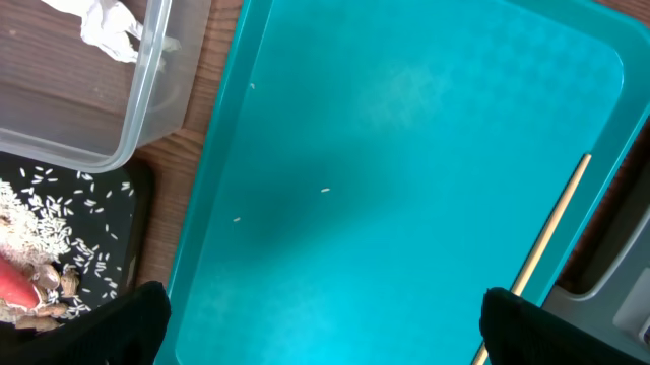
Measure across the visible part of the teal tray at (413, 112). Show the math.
True span ≈ 31.8 cm
Edges: (196, 182), (608, 182)
Span in the image = 608 - 196 = 412 px
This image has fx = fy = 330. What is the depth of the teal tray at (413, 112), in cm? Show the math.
Distance = focal length · true span / span in the image = 330 · 31.8 / 412 = 25.5 cm
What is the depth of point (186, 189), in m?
0.263
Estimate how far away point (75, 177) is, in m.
0.253
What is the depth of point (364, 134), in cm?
25.4
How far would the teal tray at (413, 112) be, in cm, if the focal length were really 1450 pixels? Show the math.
Distance = focal length · true span / span in the image = 1450 · 31.8 / 412 = 111.9 cm
